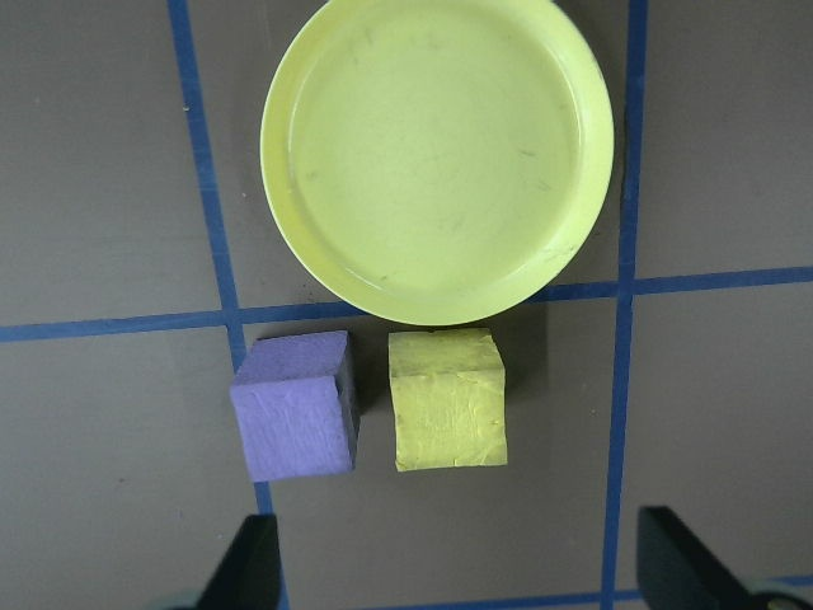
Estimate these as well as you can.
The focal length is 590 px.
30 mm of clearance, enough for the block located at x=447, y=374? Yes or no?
No.

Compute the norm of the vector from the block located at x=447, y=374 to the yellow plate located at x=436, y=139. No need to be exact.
Approx. 128 mm.

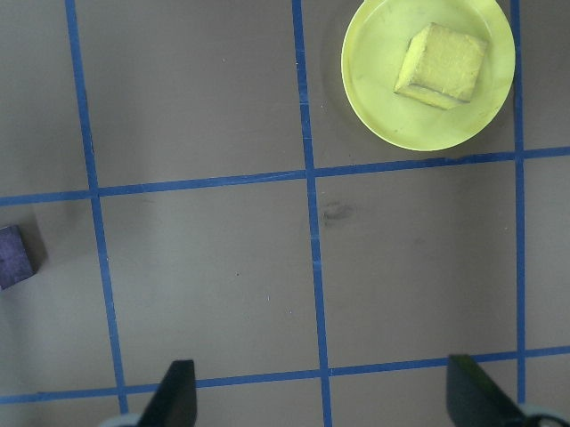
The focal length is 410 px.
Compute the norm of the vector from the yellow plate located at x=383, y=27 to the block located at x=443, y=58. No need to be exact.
Approx. 87 mm.

